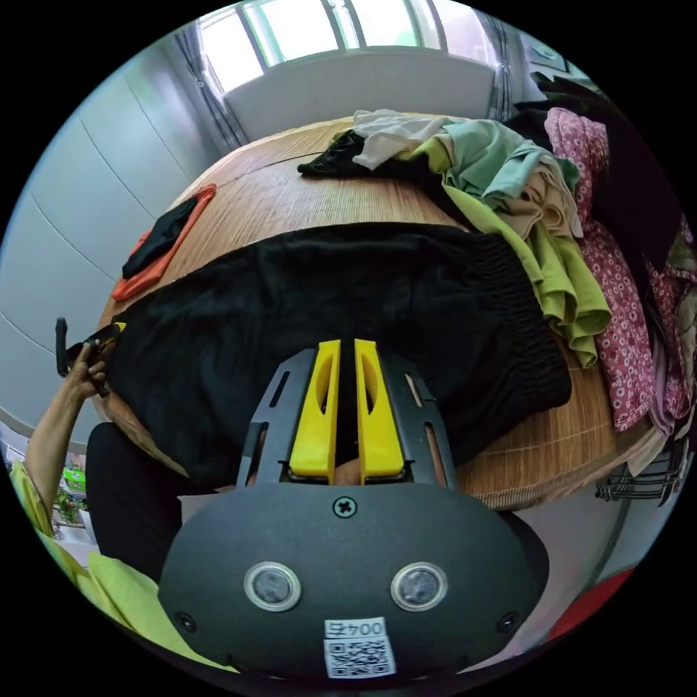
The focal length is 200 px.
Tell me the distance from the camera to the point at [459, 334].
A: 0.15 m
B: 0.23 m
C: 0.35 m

A

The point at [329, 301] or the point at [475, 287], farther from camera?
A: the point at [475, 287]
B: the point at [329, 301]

B

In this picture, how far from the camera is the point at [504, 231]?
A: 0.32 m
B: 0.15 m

B

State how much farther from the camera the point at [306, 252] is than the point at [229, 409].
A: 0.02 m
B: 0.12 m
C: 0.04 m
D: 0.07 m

C

